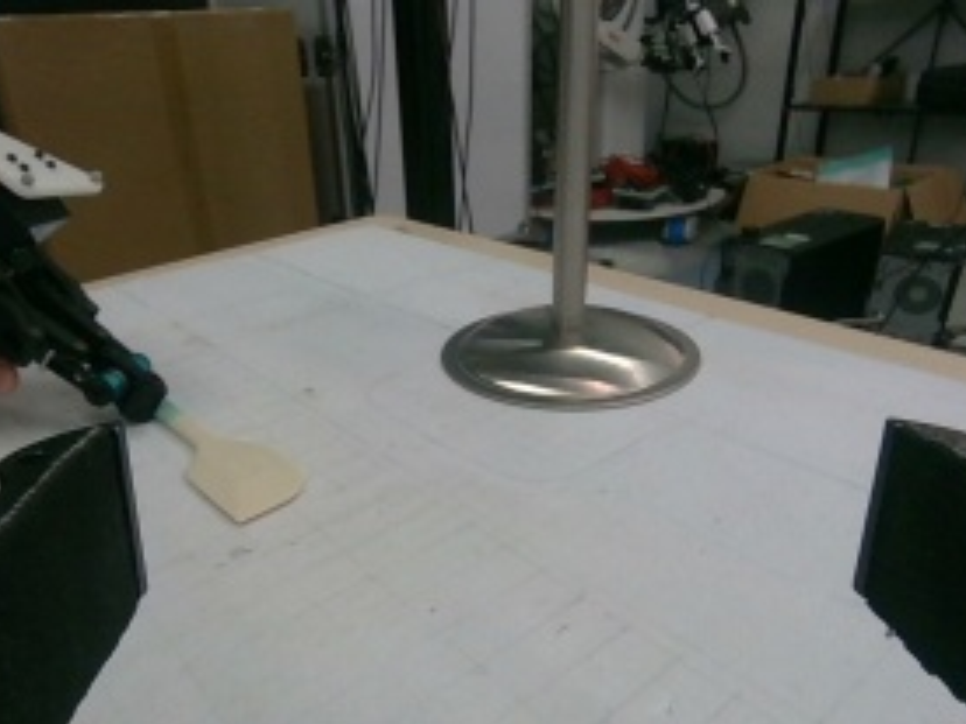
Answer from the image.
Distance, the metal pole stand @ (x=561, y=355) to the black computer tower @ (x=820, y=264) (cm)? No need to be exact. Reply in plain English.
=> Somewhere around 148 centimeters.
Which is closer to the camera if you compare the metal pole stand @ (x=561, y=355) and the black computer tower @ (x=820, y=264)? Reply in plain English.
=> That would be the metal pole stand.
